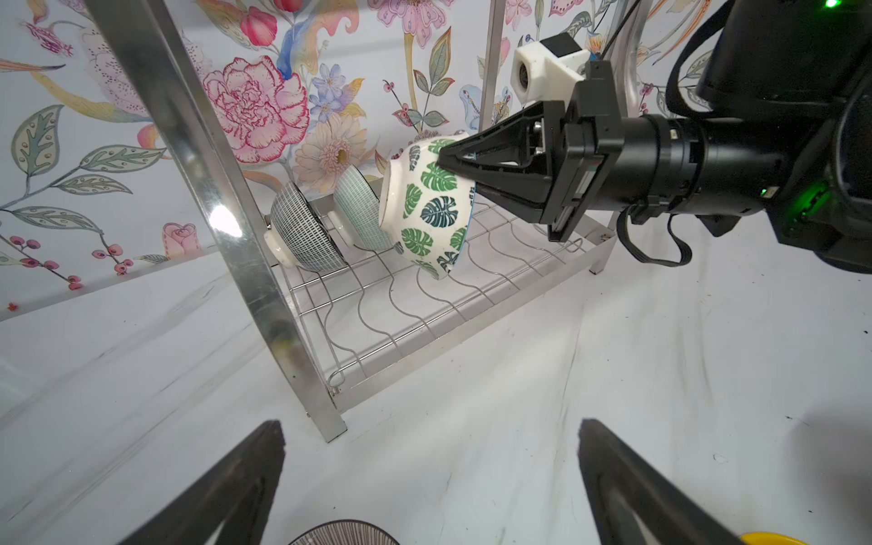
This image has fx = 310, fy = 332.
Query: To avoid a collision with the dish rack located at (379, 316), should the gripper sidestep left or right?
Result: right
Query: Is the lateral offset of the leaf-print bowl located at (425, 207) from the gripper's approach axis more than 0.01 m? Write 1 for yes and 0 for no.
Result: 1
Query: Destination is the leaf-print bowl located at (425, 207). Moving the dish rack located at (379, 316) there: closer to the camera or farther from the camera?
Result: closer
Query: For moving the leaf-print bowl located at (425, 207) to the dish rack located at (379, 316), state the direction in the image: up or down.
Result: down
